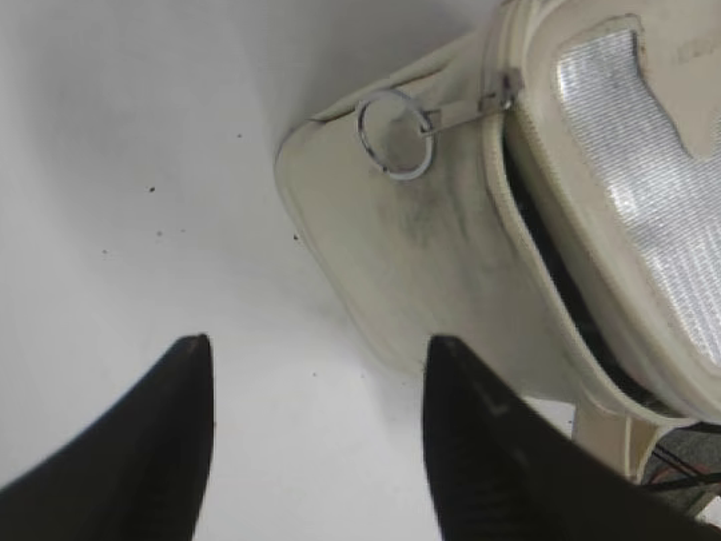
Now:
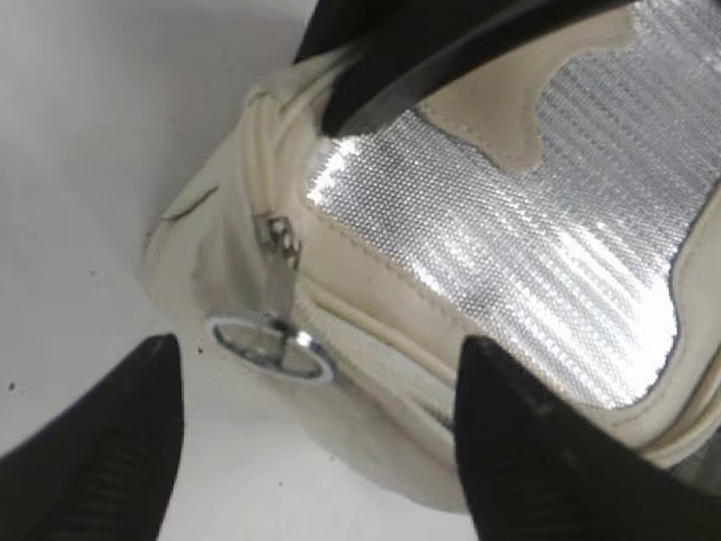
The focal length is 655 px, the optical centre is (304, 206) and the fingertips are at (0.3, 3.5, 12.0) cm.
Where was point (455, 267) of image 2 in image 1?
[638, 200]
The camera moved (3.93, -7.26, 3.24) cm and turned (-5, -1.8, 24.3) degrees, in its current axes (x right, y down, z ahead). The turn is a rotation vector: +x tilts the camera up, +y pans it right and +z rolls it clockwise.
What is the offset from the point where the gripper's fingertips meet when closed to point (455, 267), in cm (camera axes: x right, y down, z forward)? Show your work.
In image 1: (638, 200)
Lens distortion: small
Without the rotation = (638, 200) rotated by (5, 1.8, -24.3) degrees = (623, -2)
Parallax in y = -2 - 267 = -269 px
Pixels from centre = -2 - 206 = -208 px
Depth = (focal length * move down - pixels from centre * move ahead) / parallax = (655 * (-7.26) - (-208) * 3.24) / (-269) = (-4755.3 - (-673.92)) / (-269) = -4081.38 / (-269) = 15.2 cm
Right of the camera = (x - centre x) * depth / focal length = (455 - 304) * 15.2 / 655 = 3.5 cm
Down from the camera = (y - centre y) * depth / focal length = (267 - 206) * 15.2 / 655 = 1.4 cm
From the fingertips = (right, down, depth) - fingertips = (3.5, 1.4, 15.2) - (0.3, 3.5, 12.0) = (3.2, -2.1, 3.2) cm
If I closed now, would that point be between the fingertips? no
